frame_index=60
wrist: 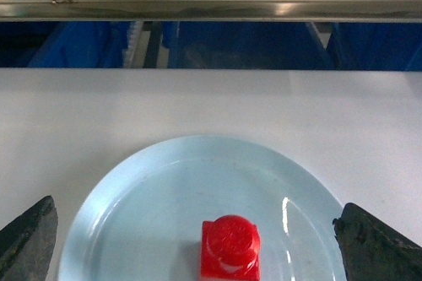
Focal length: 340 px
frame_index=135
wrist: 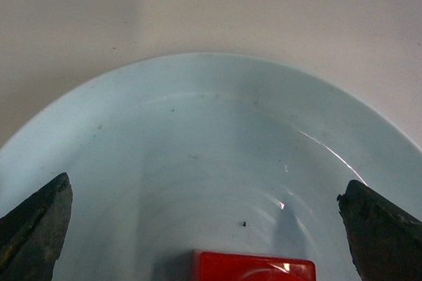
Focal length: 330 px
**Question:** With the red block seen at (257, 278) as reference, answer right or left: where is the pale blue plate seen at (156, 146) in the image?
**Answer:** left

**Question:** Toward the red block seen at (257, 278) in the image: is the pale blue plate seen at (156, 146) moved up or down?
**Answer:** down

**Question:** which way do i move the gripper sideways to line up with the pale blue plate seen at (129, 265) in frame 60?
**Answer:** left

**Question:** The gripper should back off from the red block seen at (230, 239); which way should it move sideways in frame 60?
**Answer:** left

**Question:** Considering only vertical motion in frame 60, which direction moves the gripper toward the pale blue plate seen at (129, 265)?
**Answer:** down

